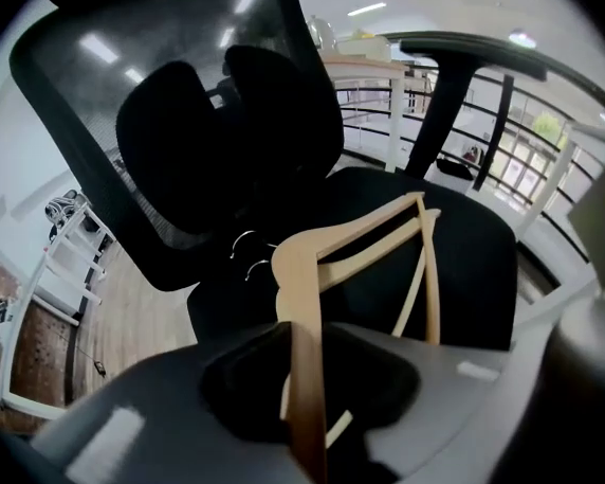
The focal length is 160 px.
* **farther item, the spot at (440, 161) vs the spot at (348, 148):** spot at (348, 148)
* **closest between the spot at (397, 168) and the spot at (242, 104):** spot at (242, 104)
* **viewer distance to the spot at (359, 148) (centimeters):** 132.4
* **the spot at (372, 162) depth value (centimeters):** 125.3
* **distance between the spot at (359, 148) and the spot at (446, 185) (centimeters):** 92.8
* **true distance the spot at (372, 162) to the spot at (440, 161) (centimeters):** 62.6
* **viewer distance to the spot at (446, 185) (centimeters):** 63.7
